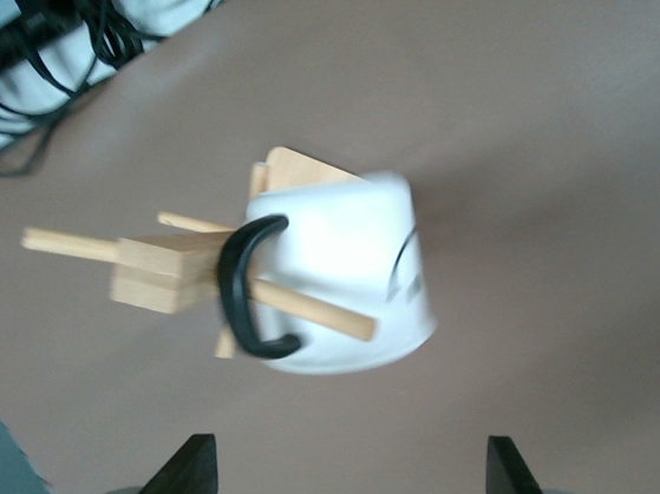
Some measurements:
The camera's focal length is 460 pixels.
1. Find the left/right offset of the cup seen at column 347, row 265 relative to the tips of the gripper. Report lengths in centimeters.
left by 0.6 cm
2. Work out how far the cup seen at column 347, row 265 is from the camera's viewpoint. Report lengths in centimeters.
22.0 cm
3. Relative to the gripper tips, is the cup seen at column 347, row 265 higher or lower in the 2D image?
higher
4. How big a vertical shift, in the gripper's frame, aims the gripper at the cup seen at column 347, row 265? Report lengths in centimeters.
up by 6.8 cm
